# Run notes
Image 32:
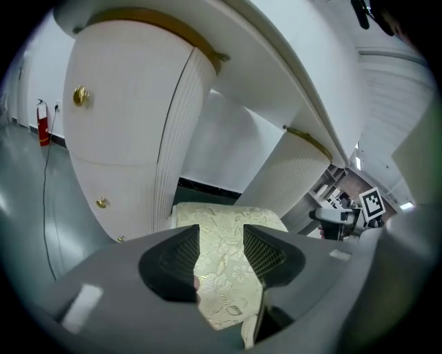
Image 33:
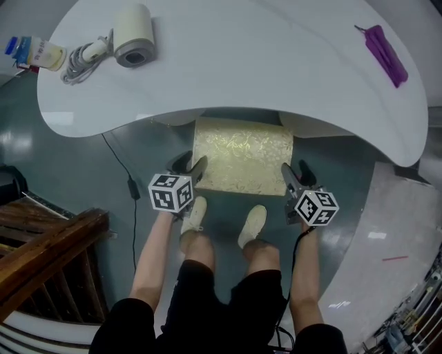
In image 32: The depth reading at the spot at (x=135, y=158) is 167 millimetres.
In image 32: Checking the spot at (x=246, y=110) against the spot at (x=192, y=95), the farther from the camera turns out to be the spot at (x=246, y=110).
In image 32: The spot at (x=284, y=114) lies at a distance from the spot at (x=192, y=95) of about 349 millimetres.
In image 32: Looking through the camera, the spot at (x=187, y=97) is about 171 millimetres away.
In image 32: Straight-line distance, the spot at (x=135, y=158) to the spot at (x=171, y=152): 84 millimetres.
